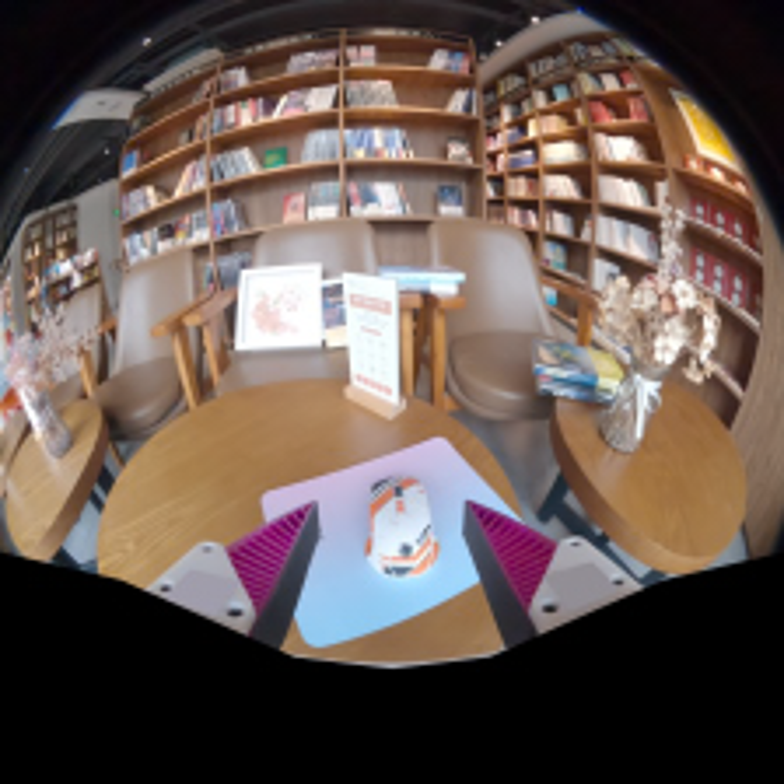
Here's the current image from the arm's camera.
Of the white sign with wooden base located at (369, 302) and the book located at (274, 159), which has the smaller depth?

The white sign with wooden base

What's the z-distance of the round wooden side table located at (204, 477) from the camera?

357 mm

